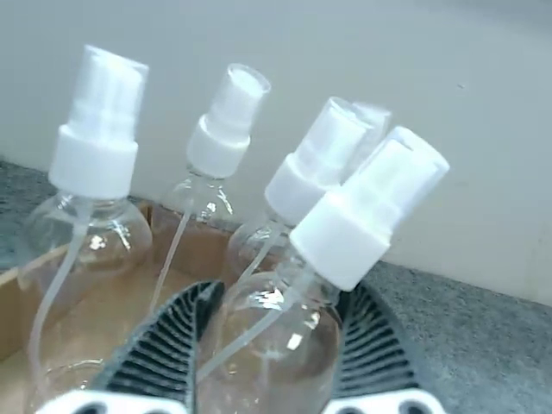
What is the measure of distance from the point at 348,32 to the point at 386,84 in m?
0.046

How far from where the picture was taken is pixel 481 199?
316 millimetres

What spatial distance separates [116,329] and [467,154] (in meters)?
0.270

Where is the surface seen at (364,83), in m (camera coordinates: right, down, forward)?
(0.058, -0.091, 0.286)

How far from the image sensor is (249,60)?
0.939ft

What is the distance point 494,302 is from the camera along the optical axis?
331mm

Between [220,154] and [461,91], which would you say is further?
[461,91]

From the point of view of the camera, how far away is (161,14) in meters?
0.277

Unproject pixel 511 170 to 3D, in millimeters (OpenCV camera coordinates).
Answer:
(176, -29, 303)

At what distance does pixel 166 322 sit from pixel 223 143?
0.240ft

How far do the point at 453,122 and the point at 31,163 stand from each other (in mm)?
349

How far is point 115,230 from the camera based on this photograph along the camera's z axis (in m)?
0.130

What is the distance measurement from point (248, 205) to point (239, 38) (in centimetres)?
13.4

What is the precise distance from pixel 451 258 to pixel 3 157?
1.312 ft

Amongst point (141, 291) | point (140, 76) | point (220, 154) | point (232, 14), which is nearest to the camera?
point (140, 76)

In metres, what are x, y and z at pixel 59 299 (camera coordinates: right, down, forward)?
(-0.080, 0.033, 0.138)

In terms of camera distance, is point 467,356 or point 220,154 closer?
point 220,154

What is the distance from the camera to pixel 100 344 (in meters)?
0.197

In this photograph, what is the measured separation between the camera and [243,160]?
0.322 m

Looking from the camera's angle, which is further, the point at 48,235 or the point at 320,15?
the point at 320,15

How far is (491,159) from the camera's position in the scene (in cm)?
30.1

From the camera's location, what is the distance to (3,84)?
308 millimetres

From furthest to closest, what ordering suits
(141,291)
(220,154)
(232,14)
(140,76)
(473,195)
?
(473,195) > (232,14) > (141,291) > (220,154) > (140,76)
